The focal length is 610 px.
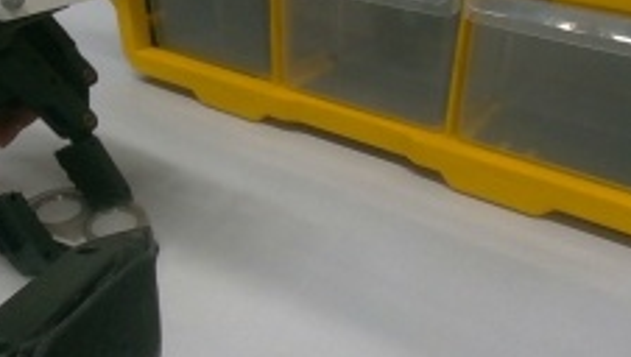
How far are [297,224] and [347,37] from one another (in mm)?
116

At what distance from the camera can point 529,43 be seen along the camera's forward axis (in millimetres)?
289

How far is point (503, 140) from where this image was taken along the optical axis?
12.45 inches

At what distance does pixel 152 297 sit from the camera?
0.302 ft

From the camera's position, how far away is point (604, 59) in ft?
0.888

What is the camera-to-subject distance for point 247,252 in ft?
0.947

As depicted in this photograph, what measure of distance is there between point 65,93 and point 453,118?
0.629 ft

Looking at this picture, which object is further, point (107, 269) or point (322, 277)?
point (322, 277)

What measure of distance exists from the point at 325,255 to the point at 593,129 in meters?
0.142

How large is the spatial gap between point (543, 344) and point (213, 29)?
29.0 centimetres

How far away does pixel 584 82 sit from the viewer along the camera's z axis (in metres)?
0.281

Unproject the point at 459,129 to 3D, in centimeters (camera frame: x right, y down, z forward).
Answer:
(7.9, -2.6, 32.9)

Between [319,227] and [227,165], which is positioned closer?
[319,227]

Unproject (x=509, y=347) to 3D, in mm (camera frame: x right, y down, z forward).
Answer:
(78, 67, 234)

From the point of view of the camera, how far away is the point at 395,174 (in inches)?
13.85

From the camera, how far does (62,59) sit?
28.5 centimetres

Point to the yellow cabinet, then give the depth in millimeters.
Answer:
[481, 157], 319 millimeters

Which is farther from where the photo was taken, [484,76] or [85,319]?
[484,76]

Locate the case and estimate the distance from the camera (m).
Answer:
[87,218], 0.283 m
